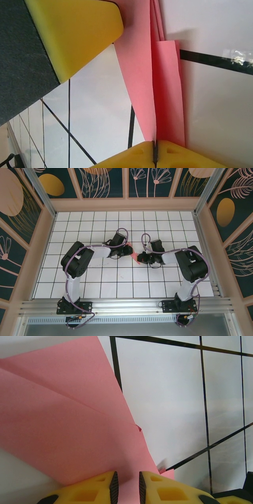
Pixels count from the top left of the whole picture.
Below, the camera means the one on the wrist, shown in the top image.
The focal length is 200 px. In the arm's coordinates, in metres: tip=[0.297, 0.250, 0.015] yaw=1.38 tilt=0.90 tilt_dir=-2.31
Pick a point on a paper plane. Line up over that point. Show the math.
Paper plane: at (141, 32)
Where the gripper would land: (165, 148)
Error right in the image ≈ -0.007 m
Error up in the image ≈ 0.058 m
Image right, in the arm's axes = (cos(yaw), sin(yaw)) = (cos(1.38), sin(1.38)) = (0.190, 0.982)
Image up, in the arm's axes = (-sin(yaw), cos(yaw)) = (-0.982, 0.190)
Move = error right × image right + error up × image up = -0.007 × (0.190, 0.982) + 0.058 × (-0.982, 0.190) = (-0.058, 0.004) m
Target = tip + move = (0.297, 0.250) + (-0.058, 0.004) = (0.239, 0.254) m
Length of the move = √((-0.058)² + 0.004²) = 0.058 m
Lined up to begin with (within 0.02 m)? 0.058 ≥ 0.02, so no
